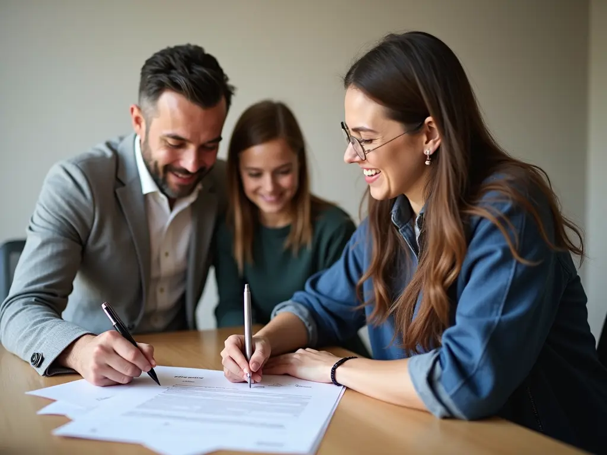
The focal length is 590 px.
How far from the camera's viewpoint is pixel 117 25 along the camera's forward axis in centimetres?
271

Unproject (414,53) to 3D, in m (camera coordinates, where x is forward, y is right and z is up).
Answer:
(1.23, 0.23, 0.37)

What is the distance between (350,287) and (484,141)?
1.74ft

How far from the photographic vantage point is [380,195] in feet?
4.53

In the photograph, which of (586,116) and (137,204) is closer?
(137,204)

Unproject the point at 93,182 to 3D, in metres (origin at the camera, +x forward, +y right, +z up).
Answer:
(1.79, -0.64, 0.14)

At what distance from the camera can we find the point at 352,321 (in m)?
1.59

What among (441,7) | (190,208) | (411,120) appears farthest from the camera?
(441,7)

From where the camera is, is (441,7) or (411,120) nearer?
(411,120)

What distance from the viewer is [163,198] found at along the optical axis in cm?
194

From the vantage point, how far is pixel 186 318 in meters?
2.07

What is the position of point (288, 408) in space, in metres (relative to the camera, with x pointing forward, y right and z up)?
(1.05, -0.03, -0.32)

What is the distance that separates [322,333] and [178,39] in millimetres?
1843

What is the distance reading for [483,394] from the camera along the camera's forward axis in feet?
3.21

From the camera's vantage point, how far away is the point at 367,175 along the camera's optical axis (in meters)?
1.40

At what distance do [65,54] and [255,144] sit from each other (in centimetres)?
118

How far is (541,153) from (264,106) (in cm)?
219

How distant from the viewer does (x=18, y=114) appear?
2.58 meters

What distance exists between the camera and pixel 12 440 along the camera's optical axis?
93cm

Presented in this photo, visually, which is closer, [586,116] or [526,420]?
[526,420]

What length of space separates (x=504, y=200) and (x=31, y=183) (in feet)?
7.23

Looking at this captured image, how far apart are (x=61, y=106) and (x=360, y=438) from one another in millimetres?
2263

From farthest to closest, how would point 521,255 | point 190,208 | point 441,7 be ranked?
point 441,7 > point 190,208 > point 521,255
